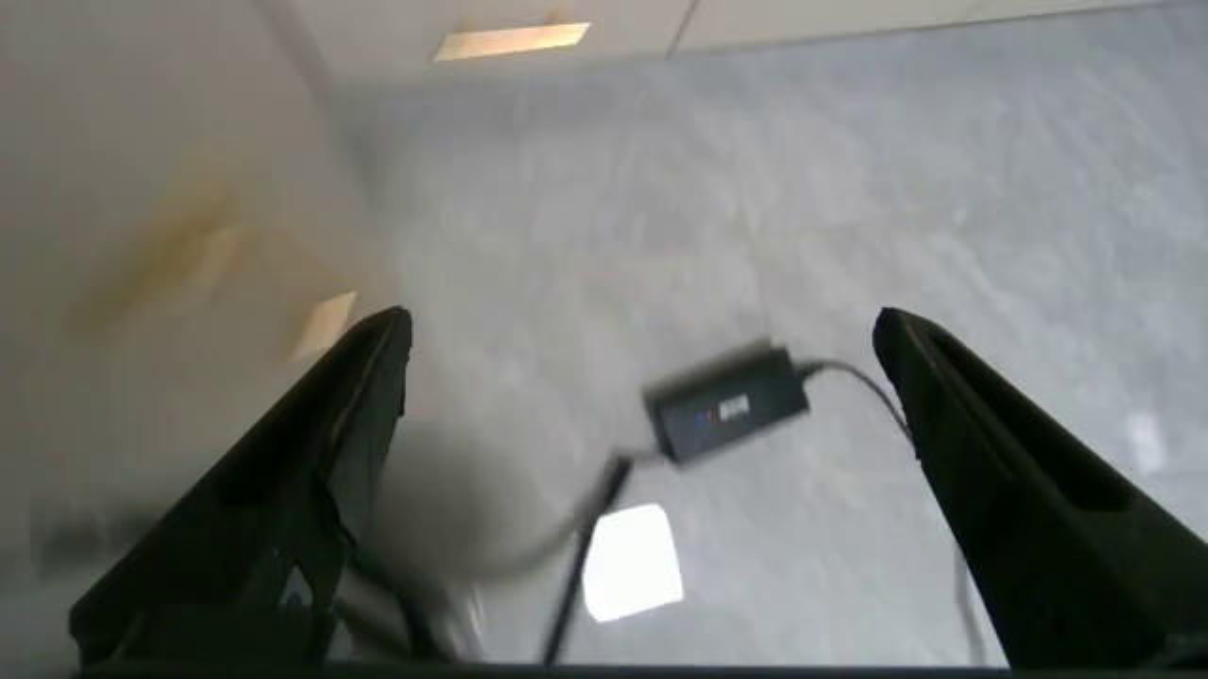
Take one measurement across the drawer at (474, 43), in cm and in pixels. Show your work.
Actual size ≈ 39.6 cm
Opposite edges: (314, 43), (671, 43)
Apparent size = 671 - 314 = 357 px
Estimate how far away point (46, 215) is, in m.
0.73
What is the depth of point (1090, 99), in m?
0.97
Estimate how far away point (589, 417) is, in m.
0.82
